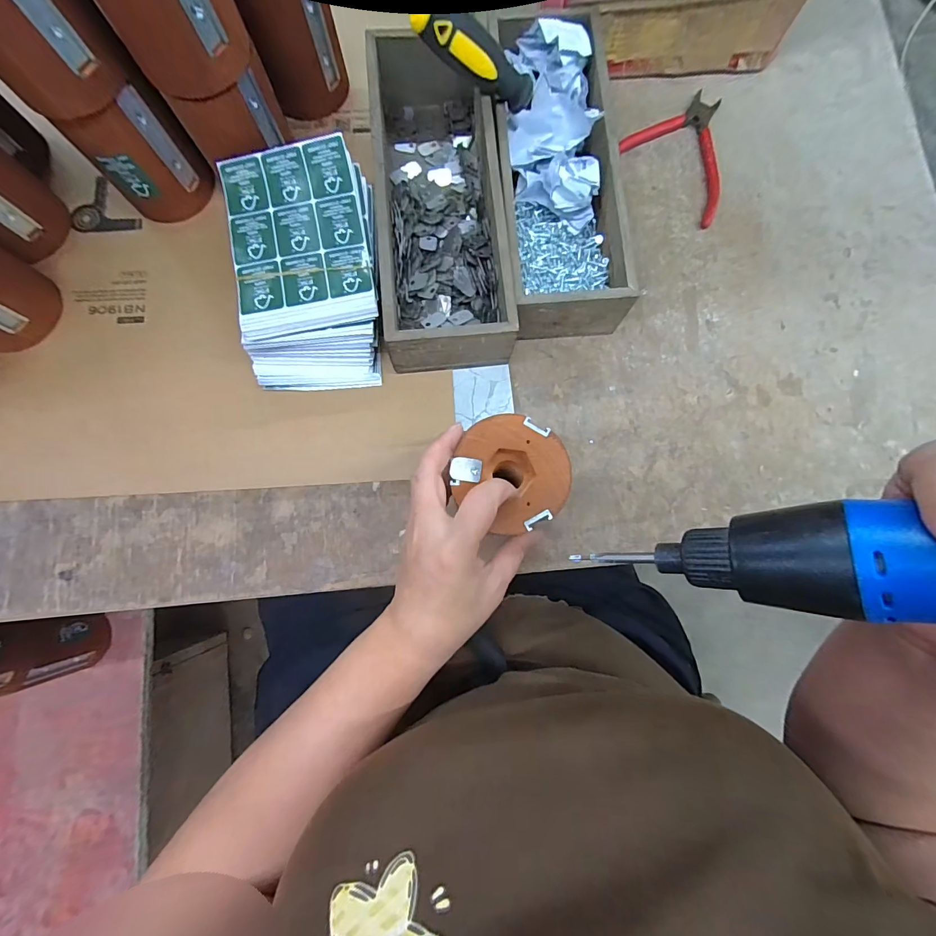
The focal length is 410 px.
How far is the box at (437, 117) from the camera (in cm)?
36.3
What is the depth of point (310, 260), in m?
0.316
